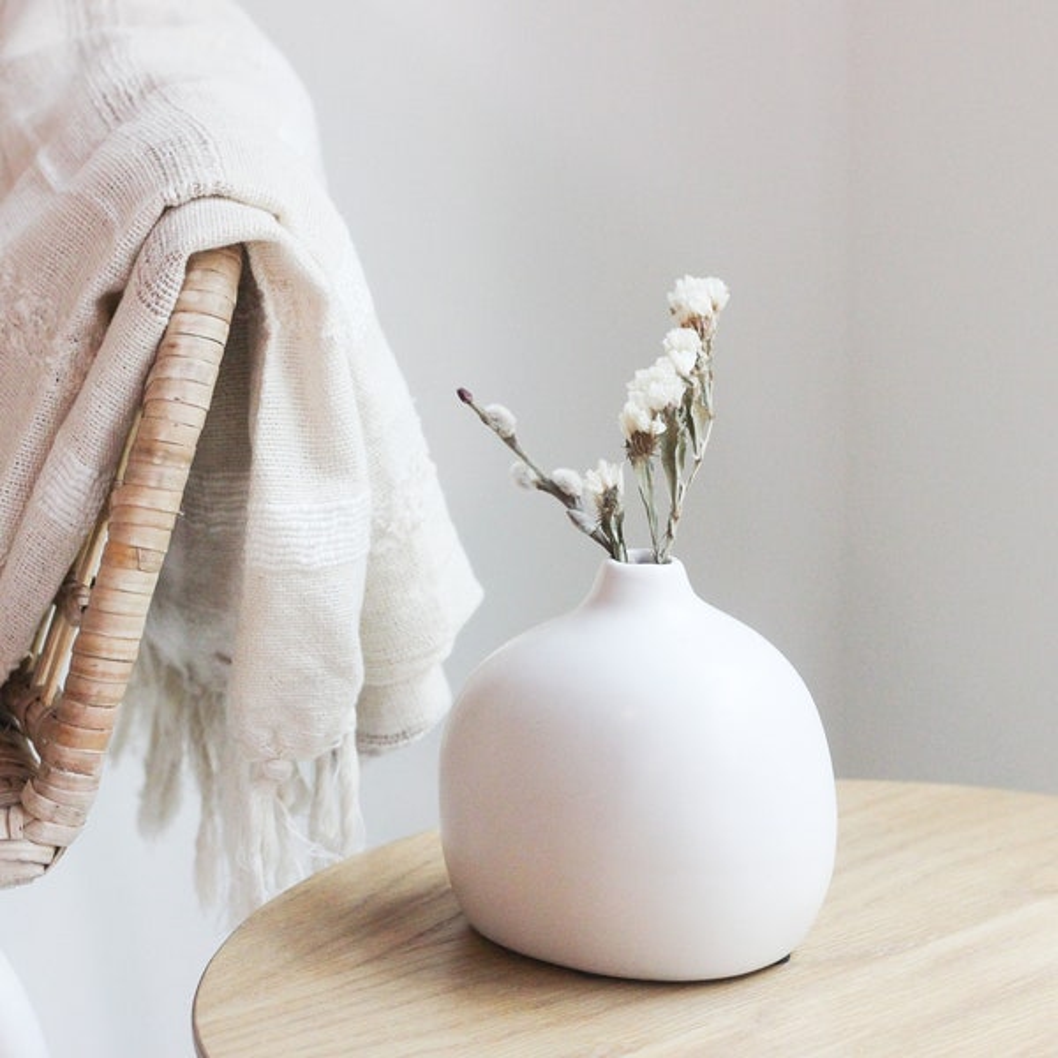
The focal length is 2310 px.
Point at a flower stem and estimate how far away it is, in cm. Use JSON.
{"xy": [551, 485], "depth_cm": 85.9}
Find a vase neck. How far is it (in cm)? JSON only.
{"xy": [639, 584], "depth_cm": 85.4}
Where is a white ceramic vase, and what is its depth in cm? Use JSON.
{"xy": [639, 787], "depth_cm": 81.5}
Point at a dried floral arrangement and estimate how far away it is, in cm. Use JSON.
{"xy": [644, 427], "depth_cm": 82.8}
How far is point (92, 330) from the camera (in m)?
0.966
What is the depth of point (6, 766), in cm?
100.8
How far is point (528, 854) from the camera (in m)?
0.830
